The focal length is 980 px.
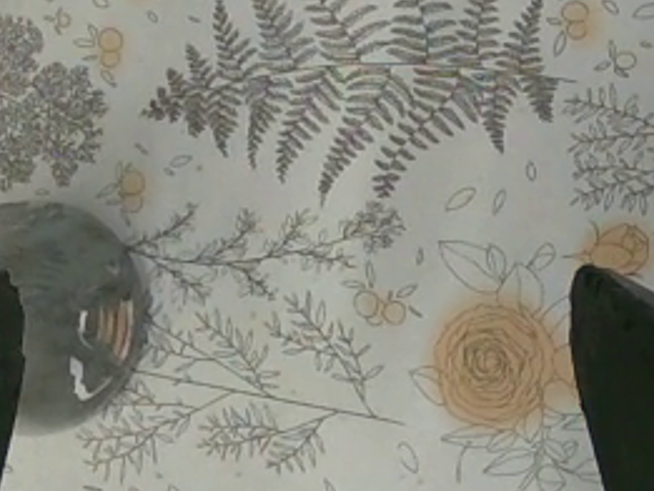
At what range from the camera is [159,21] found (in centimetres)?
38.6

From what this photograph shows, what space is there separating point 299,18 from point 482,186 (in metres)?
0.095

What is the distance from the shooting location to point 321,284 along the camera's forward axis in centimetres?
35.9

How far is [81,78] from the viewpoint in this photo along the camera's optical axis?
1.295 feet

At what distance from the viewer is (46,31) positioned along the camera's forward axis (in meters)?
0.401

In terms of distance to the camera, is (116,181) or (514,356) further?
(116,181)

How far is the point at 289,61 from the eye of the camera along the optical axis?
36.9 cm

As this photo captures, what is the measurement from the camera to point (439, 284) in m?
0.347

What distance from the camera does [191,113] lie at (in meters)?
0.379

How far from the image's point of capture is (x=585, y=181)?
33.4 centimetres

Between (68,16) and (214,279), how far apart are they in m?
0.128

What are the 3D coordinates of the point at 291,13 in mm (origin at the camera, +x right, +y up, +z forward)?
(-14, 89, 369)

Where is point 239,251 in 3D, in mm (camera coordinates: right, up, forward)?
(-33, -2, 369)

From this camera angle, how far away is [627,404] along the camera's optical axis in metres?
0.127

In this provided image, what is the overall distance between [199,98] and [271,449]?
0.443 ft

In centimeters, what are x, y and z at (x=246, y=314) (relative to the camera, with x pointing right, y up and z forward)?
(-3.0, -2.5, 36.7)

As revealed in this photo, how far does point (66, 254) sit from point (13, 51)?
108 mm

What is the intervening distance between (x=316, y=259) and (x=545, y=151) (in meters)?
0.090

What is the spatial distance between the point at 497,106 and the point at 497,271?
0.058 meters

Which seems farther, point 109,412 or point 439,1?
point 109,412

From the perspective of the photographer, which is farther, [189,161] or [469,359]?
[189,161]
